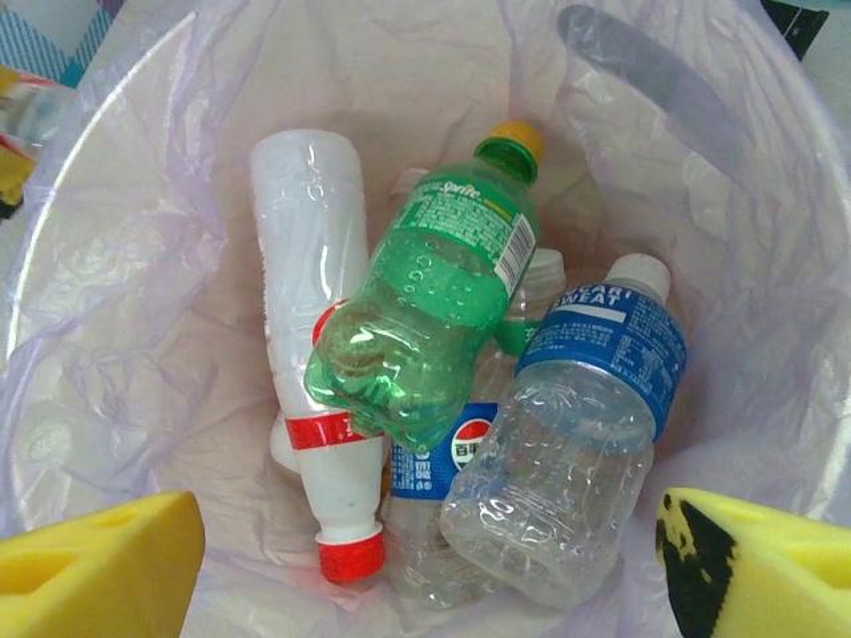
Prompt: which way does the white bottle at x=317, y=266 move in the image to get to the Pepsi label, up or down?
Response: Down

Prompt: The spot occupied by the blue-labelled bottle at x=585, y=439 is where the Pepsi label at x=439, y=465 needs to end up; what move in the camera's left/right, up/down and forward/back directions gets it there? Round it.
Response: 2 inches to the right, 1 inch up, 2 inches back

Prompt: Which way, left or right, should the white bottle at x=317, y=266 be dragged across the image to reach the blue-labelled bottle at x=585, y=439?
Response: Right

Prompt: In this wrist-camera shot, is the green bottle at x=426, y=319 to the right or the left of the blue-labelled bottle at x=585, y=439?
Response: Left

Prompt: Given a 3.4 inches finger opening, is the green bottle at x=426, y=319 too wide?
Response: Nope

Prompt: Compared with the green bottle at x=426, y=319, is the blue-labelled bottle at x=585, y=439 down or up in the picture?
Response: Down

